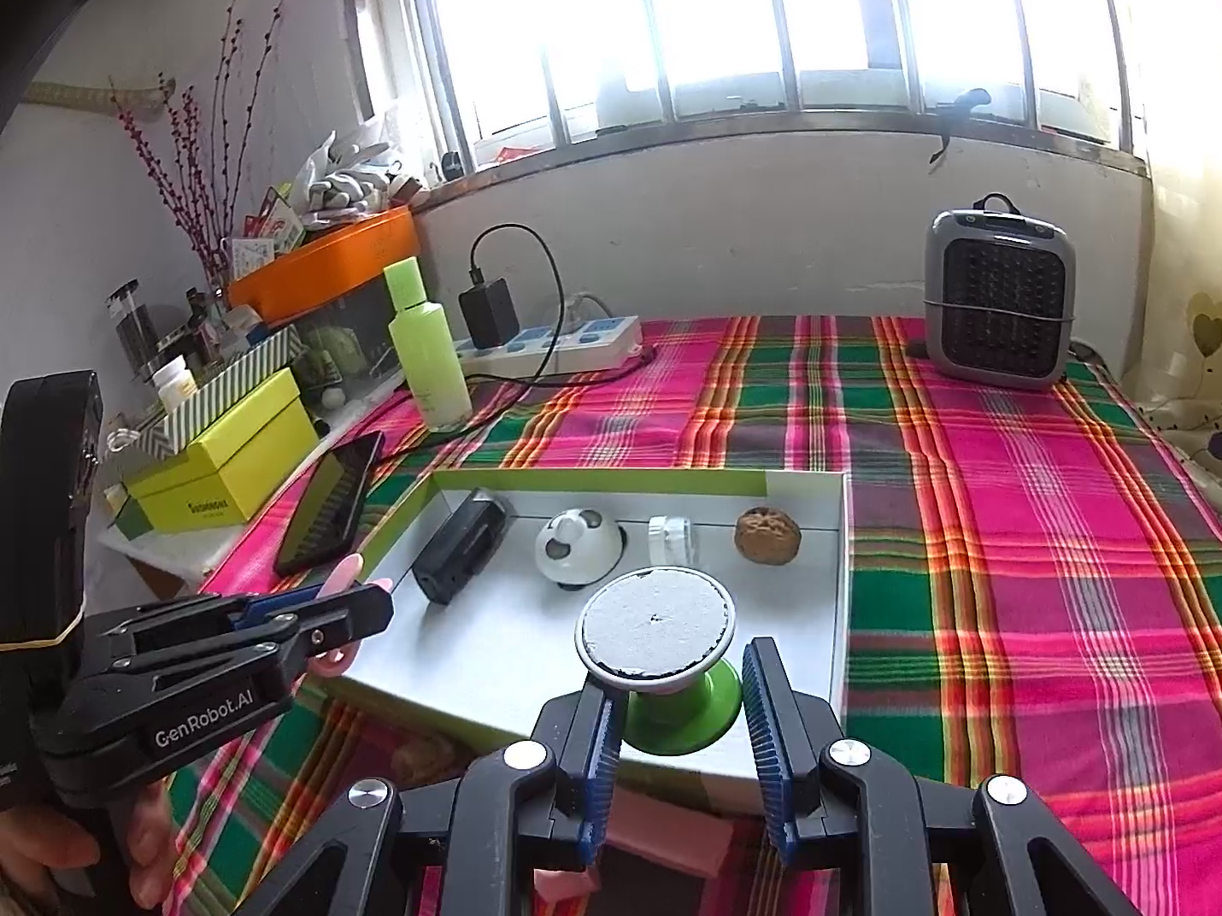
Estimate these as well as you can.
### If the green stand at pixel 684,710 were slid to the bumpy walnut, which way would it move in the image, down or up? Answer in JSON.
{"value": "up"}

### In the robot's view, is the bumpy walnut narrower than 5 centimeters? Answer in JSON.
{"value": true}

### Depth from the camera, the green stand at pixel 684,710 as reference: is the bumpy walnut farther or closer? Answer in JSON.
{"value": "farther"}

